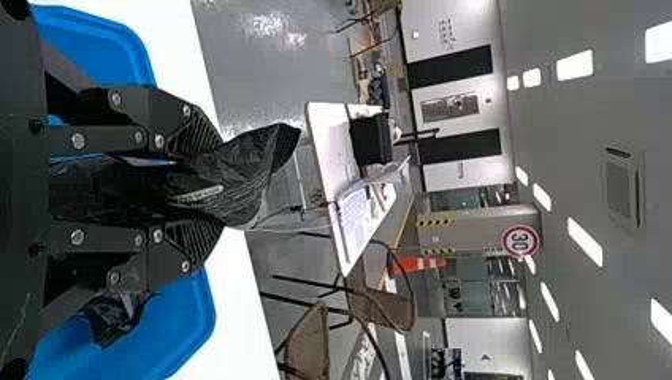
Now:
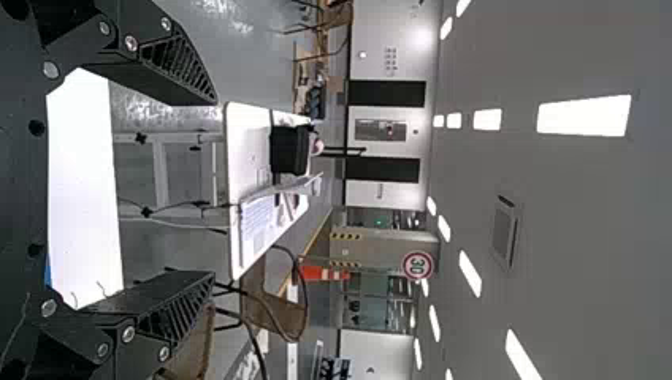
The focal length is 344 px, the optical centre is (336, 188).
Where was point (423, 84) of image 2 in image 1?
[488, 48]
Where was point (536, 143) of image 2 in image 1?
[647, 77]
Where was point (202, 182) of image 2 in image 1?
[290, 190]
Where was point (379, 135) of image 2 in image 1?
[449, 112]
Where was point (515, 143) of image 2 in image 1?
[617, 84]
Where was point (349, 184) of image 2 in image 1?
[426, 169]
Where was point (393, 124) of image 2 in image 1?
[462, 98]
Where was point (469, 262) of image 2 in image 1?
[582, 229]
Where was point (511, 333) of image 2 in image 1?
[655, 303]
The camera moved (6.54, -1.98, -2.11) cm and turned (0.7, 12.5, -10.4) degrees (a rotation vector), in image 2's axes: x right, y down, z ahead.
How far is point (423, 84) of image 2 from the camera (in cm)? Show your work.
Same point in image 1: (488, 48)
Lens distortion: small
With the camera's turn undone = (488, 48) rotated by (-0.7, -12.5, 10.4) degrees = (425, 84)
Shift in x = 425 - 423 = 2 px, too small to triangulate
Depth ~ 994.3 cm
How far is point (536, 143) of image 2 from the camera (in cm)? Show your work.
Same point in image 1: (647, 77)
Lens distortion: small
With the camera's turn undone = (647, 77) rotated by (-0.7, -12.5, 10.4) degrees = (543, 141)
Shift in x = 543 - 536 = 7 px, too small to triangulate
Depth ~ 347.5 cm
